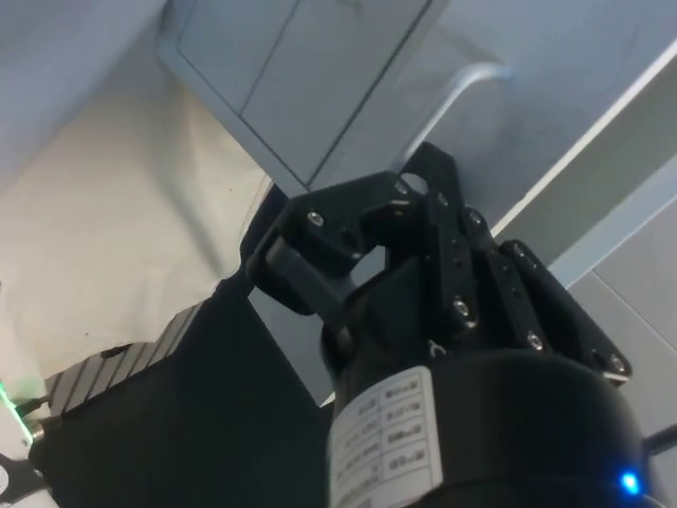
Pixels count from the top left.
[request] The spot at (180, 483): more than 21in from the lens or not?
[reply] Yes
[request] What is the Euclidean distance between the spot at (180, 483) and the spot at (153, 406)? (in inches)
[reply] 5.4in
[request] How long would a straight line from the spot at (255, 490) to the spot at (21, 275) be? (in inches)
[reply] 24.2in
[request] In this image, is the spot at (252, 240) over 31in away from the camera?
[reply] Yes
